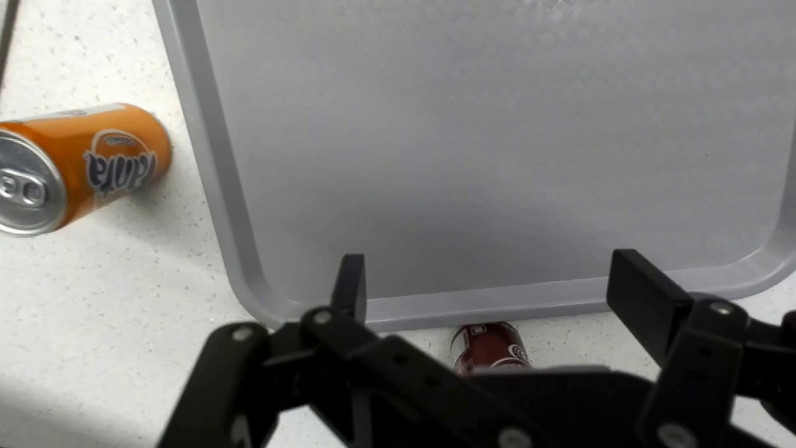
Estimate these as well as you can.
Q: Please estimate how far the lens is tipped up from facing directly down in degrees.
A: 20
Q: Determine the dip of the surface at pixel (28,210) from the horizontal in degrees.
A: 7
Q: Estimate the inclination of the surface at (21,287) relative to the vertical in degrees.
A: 90
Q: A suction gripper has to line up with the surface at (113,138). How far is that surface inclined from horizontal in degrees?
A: 90
